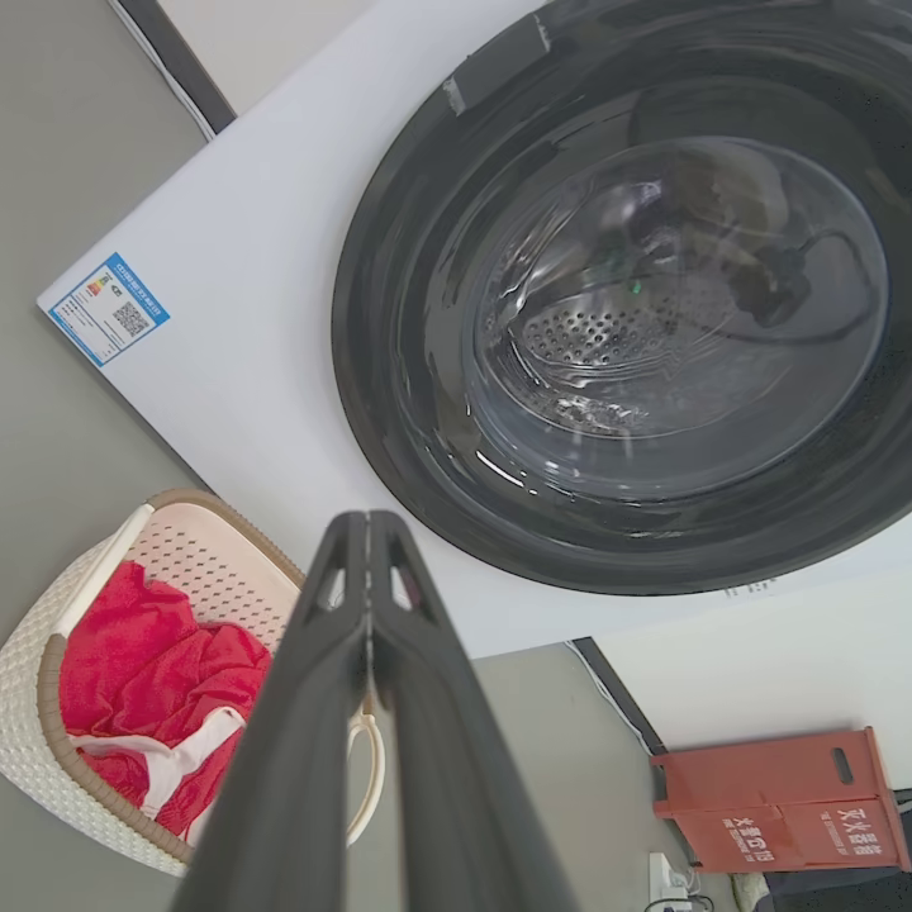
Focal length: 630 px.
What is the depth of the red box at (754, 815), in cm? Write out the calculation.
True size ≈ 54.5 cm
Opposite edges: (678, 825), (892, 798)
Size in the image = √((892 - 678)² + (825 - 798)²) = 216 px
Depth = focal length × true size / size in the image = 630 × 54.5 / 216 = 159.0 cm
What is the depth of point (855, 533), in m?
0.520
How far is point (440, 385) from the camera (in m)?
0.540
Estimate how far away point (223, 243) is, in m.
0.517
